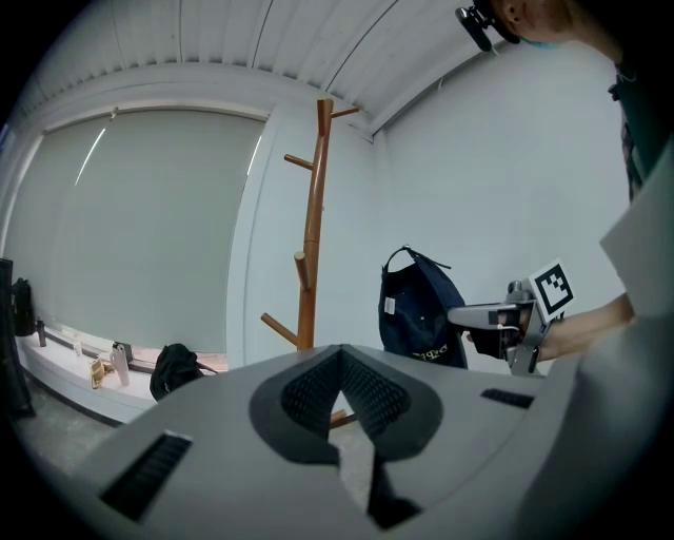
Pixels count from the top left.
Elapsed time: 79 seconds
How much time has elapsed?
The elapsed time is 79 seconds.
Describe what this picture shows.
A fisheye view from a gripper shows a white room with a coat stand, a dark blue bag, and a person at the right whose arm is by a device with a square black-and-white marker.
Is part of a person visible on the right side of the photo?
Yes, on the right.
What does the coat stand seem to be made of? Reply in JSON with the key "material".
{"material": "wood"}
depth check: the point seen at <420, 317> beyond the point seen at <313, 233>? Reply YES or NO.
NO
